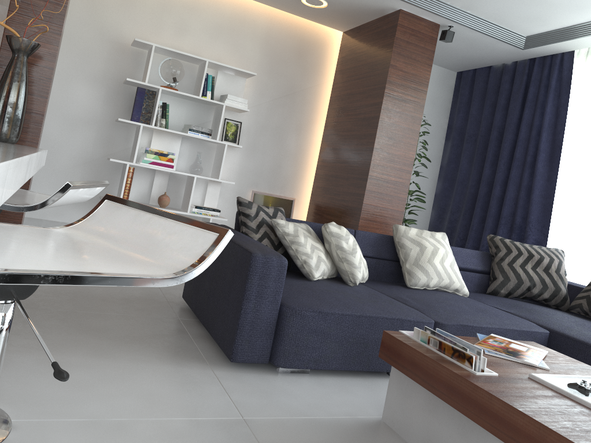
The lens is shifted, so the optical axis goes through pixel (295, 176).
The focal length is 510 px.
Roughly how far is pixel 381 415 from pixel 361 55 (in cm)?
373

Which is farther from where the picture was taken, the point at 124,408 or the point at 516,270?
the point at 516,270

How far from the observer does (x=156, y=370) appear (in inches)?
78.1

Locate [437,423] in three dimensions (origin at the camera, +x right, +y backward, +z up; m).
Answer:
(0.47, -1.68, -0.81)

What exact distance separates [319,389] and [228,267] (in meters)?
0.67

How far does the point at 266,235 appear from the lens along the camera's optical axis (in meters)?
2.84

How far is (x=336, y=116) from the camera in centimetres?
525

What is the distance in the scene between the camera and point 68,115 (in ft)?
14.9

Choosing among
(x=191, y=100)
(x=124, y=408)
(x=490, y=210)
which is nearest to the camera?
(x=124, y=408)

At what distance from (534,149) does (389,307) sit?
3188 millimetres

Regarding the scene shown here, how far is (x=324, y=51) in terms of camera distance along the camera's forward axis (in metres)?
5.54

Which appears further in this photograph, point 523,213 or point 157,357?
point 523,213

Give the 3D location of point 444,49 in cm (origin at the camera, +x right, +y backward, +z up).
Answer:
(158, -541, 134)

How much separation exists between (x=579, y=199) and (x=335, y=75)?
2620 mm

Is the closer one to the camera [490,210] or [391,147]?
[391,147]

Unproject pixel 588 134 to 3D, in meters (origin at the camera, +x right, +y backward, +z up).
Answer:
(2.60, -4.53, 0.37)

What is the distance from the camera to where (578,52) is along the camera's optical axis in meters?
4.76

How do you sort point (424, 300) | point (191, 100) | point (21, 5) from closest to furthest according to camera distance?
point (21, 5), point (424, 300), point (191, 100)

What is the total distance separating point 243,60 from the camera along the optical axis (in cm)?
518

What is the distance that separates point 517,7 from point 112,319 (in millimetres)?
3697

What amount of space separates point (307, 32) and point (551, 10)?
239 cm

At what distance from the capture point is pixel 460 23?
15.1 feet

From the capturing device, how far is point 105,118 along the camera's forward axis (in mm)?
4674
